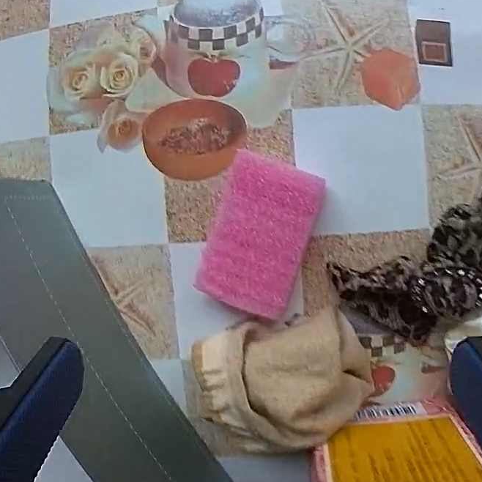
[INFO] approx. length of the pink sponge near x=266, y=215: 69 millimeters
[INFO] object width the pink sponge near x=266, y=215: 43 millimeters
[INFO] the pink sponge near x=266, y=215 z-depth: 201 millimeters
